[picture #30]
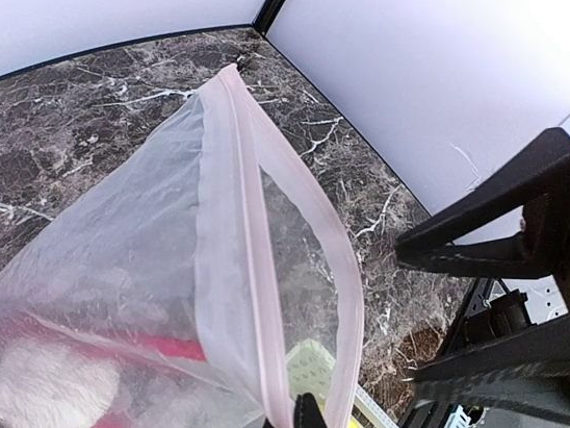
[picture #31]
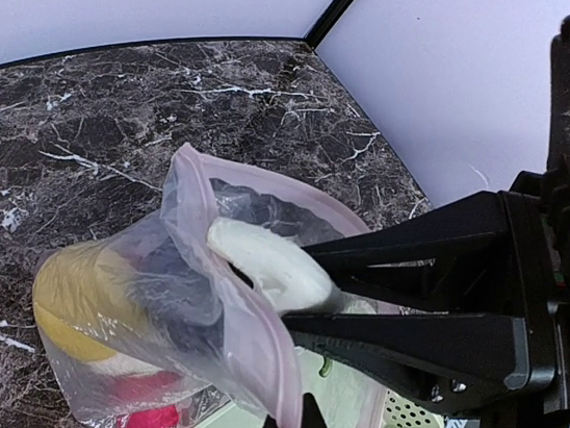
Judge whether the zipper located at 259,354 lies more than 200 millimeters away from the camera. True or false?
False
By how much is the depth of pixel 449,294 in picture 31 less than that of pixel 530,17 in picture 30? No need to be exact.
299 millimeters
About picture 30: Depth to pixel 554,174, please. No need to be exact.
About 99 millimeters
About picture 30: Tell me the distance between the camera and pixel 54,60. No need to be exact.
About 432 millimeters
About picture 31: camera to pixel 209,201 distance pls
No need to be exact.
About 124 millimeters
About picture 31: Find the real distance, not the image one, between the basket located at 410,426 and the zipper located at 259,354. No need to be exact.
About 413 millimeters
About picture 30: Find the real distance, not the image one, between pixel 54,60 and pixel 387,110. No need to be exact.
About 618 millimeters
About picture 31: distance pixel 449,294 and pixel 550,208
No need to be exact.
About 55 millimeters
